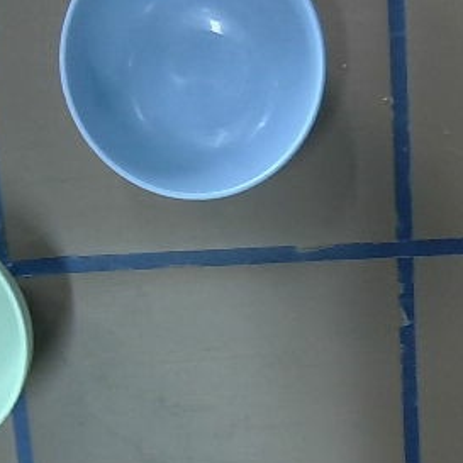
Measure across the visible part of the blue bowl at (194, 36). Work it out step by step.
Actual size ≈ 13.4 cm
Opposite edges: (60, 61), (323, 61)
Size in pixels = 323 − 60 = 263 px
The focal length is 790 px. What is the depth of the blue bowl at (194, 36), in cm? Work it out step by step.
Depth = focal length × actual size ÷ size in pixels = 790 × 13.4 ÷ 263 = 40.3 cm
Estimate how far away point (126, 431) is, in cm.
48.8
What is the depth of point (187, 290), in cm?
47.3
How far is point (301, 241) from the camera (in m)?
0.466
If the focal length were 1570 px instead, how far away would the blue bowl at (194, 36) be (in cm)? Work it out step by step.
Depth = focal length × actual size ÷ size in pixels = 1570 × 13.4 ÷ 263 = 80.0 cm
